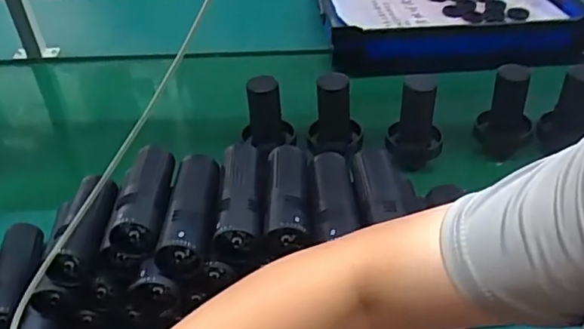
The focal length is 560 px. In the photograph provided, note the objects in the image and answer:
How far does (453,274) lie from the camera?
35.7 centimetres

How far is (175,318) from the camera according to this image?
72.3 centimetres

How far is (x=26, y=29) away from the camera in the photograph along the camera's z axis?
51.20 inches

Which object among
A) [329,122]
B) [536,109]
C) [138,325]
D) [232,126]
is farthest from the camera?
[536,109]

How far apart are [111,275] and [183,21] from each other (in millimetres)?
770

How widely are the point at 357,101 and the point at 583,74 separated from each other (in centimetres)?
44.8

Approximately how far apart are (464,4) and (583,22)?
1.030 ft

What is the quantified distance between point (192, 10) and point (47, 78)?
1.286 ft

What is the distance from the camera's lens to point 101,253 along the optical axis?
67.7 centimetres

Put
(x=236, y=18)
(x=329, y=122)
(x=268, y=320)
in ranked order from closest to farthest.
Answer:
(x=268, y=320) → (x=329, y=122) → (x=236, y=18)

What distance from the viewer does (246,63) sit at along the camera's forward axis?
138.7 cm

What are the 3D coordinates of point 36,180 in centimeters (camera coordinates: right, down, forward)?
(-50.8, 3.2, 111.1)

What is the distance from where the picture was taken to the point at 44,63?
131.1cm

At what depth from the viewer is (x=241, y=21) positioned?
4.750 feet

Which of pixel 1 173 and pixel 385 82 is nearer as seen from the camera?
pixel 1 173

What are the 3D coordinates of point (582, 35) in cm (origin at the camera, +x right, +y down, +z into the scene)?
(63.6, -28.4, 122.5)

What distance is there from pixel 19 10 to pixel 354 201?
0.99m

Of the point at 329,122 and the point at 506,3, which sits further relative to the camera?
the point at 506,3

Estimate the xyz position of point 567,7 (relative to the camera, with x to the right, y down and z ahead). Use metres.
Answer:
(0.703, -0.402, 1.427)

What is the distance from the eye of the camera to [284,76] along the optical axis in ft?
4.57

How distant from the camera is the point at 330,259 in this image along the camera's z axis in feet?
1.35

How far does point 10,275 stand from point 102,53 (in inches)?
26.71

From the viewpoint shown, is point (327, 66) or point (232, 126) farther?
point (327, 66)
